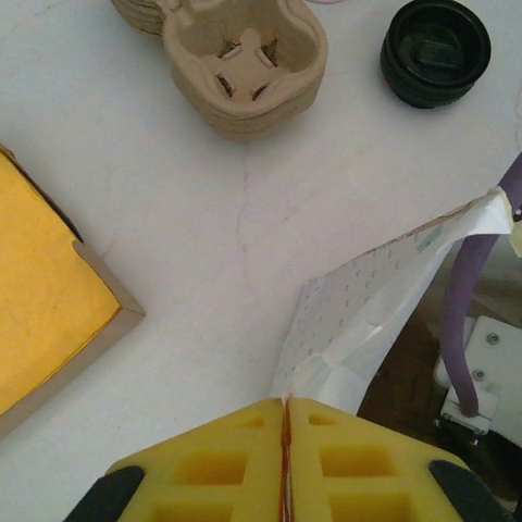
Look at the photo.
| left/right shift for the black lid | Right 14 centimeters |
| depth reading for the black lid | 38 centimeters |
| wrist-cam vertical offset from the gripper's centerline to the black lid | Up 8 centimeters |
